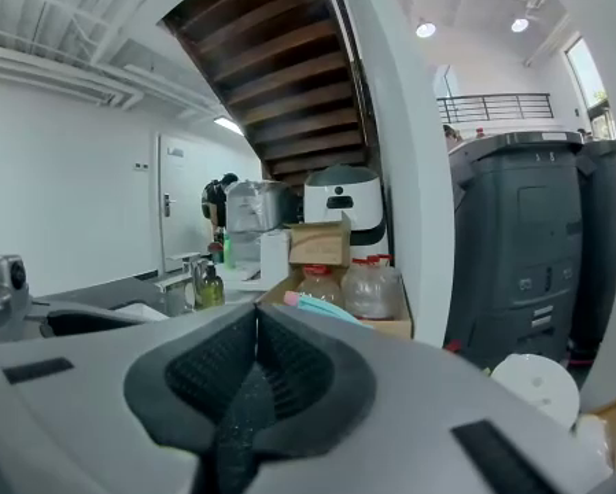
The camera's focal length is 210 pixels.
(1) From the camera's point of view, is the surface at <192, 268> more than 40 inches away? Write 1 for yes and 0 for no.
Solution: 0
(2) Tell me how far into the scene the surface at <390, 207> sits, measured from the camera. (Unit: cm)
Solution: Maybe 164 centimetres.
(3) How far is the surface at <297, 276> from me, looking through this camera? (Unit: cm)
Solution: 122 centimetres or so.
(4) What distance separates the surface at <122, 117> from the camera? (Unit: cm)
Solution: Roughly 157 centimetres from the viewpoint.
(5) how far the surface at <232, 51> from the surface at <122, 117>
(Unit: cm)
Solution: About 173 centimetres, straight-line.
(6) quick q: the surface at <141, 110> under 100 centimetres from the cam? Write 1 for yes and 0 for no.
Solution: 0
